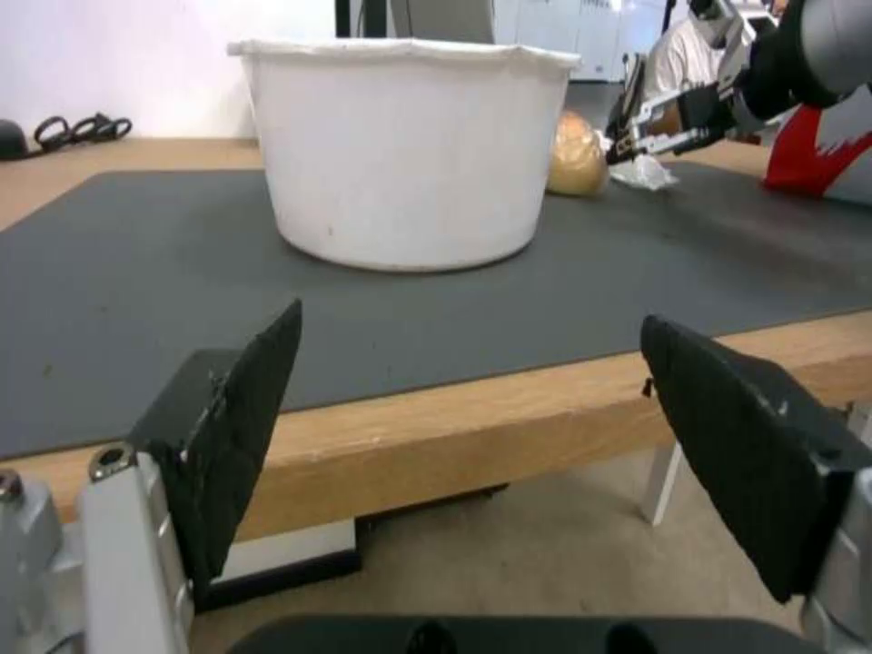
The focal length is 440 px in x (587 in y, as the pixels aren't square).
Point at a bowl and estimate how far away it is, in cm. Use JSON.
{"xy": [405, 153], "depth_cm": 23.7}
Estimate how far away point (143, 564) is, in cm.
6.0
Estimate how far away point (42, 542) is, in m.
0.068
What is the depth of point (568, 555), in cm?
116.0
